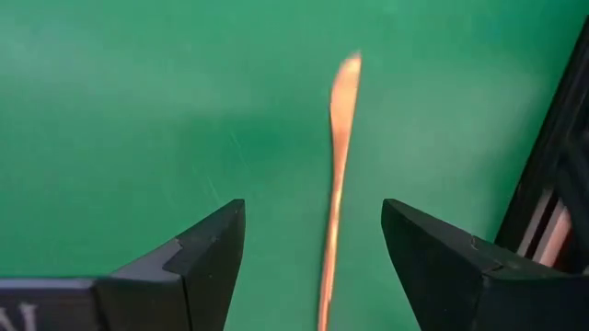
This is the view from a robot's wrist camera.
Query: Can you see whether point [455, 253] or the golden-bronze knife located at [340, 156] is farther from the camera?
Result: golden-bronze knife located at [340, 156]
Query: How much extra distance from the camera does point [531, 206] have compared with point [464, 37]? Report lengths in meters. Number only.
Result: 0.030
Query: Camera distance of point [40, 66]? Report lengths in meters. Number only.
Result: 0.175
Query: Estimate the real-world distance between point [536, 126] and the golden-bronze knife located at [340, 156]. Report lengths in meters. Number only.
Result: 0.146
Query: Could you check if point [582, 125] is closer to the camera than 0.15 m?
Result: no
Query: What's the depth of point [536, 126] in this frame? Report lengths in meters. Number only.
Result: 0.212
